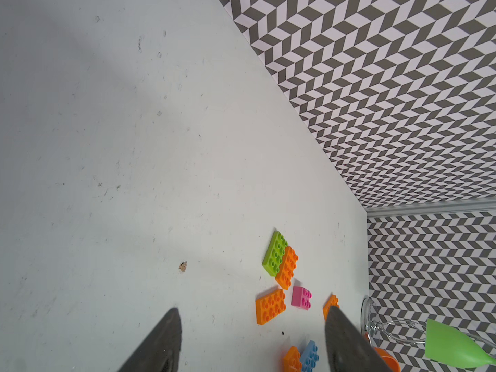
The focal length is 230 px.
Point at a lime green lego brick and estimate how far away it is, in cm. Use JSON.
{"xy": [271, 262], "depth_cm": 37.4}
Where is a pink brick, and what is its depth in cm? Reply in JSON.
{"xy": [301, 295], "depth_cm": 41.6}
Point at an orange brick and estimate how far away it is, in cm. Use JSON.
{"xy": [269, 305], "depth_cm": 35.5}
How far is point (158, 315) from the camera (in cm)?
23.1
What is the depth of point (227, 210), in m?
0.33
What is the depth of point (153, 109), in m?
0.26
